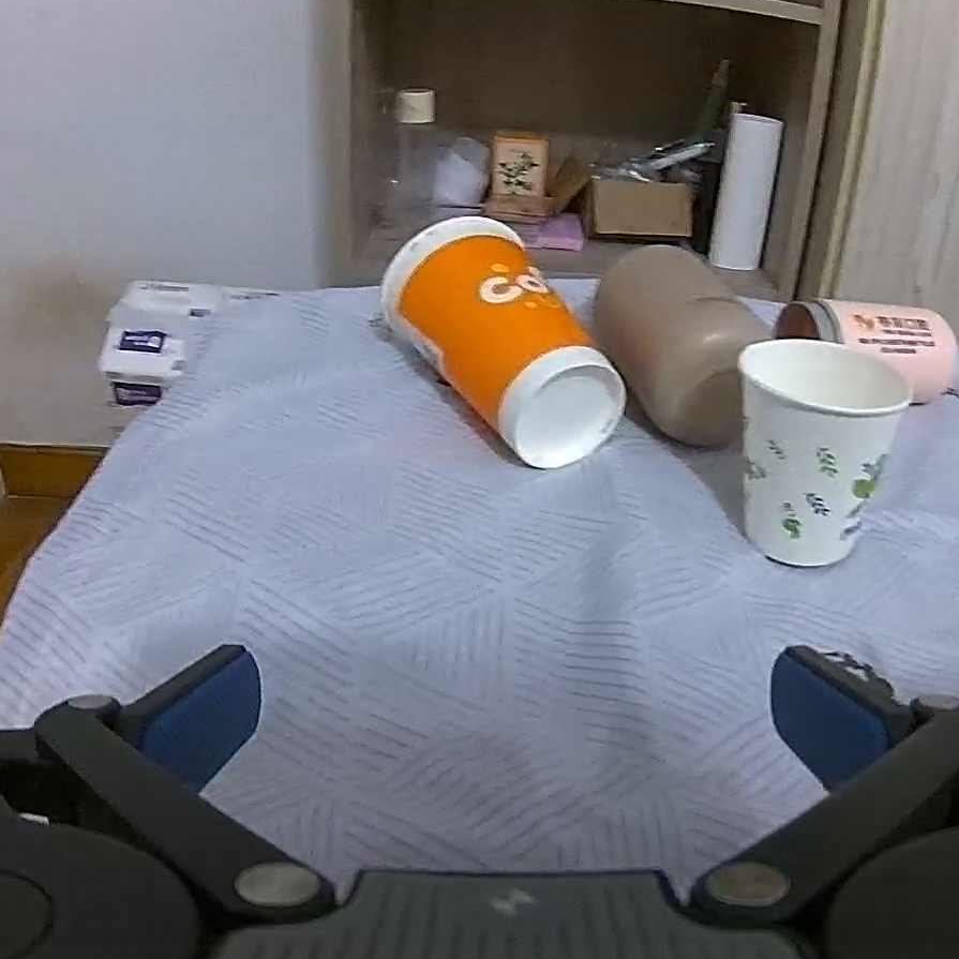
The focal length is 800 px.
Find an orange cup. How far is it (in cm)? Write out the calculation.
Position in the image: (498, 334)
Opposite edges: (455, 393), (556, 292)
Apparent span = sqrt((556 - 455)^2 + (393 - 292)^2) = 143 px
Physical span: about 6.9 cm
Depth = focal length * physical span / apparent span = 800 * 6.9 / 143 = 38.6 cm
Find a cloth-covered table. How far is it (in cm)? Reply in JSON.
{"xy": [445, 608], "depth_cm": 29.7}
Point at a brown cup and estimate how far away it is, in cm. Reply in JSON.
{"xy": [675, 340], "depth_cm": 36.6}
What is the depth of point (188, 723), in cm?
11.0
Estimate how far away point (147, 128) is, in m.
1.04
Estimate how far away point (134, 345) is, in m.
0.92
